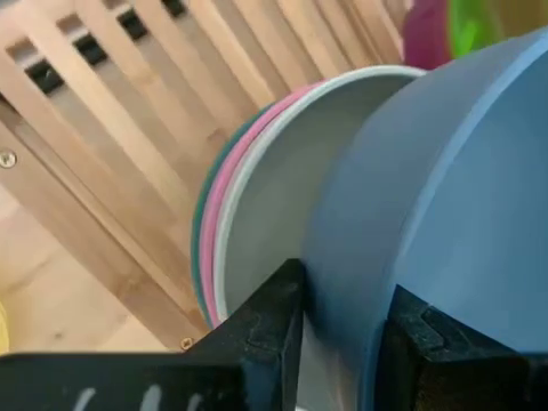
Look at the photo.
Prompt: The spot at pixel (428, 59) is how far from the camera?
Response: 0.253 m.

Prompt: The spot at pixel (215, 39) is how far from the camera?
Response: 0.227 m.

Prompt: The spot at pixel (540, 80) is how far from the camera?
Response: 0.114 m.

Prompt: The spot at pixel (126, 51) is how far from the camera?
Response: 0.208 m.

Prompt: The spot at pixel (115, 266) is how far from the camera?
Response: 0.212 m.

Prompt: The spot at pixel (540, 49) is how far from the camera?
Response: 0.068 m.

